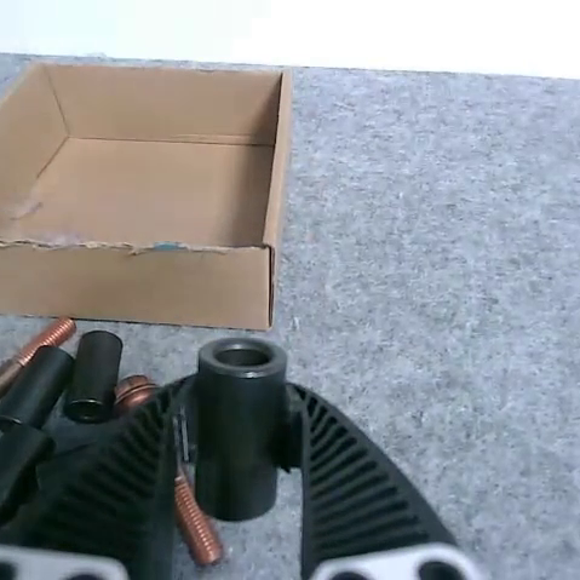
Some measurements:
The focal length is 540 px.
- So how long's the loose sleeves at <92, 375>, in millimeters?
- 37 millimeters
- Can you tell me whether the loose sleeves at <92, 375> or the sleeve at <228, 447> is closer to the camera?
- the sleeve
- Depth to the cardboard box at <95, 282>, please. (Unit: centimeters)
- 23 centimeters
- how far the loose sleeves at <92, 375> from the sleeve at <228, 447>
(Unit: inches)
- 4 inches
